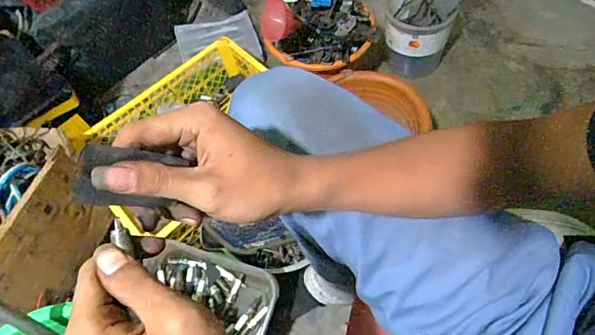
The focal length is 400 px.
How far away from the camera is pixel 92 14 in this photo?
979 mm

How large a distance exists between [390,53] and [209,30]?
504mm

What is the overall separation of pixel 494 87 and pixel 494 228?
26.77 inches

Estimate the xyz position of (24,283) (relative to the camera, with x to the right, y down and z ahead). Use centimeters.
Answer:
(-44.5, 19.1, 69.2)

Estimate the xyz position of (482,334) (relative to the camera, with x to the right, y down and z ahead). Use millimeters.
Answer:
(189, 170, 396)

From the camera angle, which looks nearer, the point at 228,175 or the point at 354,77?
the point at 228,175

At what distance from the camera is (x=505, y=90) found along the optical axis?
967 mm

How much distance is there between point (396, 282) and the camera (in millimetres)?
414

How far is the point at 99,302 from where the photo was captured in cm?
22.5

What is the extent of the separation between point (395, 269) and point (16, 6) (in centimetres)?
95.2

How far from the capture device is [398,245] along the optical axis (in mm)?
408

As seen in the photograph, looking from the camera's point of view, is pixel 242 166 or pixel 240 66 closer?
pixel 242 166

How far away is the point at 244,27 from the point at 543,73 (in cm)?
80.0

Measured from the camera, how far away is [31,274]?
2.291 ft

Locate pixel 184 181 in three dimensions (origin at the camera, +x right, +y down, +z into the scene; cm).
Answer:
(-6.9, 0.9, 25.4)

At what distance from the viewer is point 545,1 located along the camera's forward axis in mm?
1066

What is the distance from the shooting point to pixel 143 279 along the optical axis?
0.746 feet

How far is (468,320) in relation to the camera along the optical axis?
0.406 m

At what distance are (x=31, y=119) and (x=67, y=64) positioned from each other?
0.163 m

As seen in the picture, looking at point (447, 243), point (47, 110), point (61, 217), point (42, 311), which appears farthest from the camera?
point (47, 110)

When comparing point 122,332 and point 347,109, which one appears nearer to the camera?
point 122,332

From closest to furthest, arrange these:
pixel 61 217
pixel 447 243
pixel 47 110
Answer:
pixel 447 243 → pixel 61 217 → pixel 47 110

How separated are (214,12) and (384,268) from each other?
0.977 m
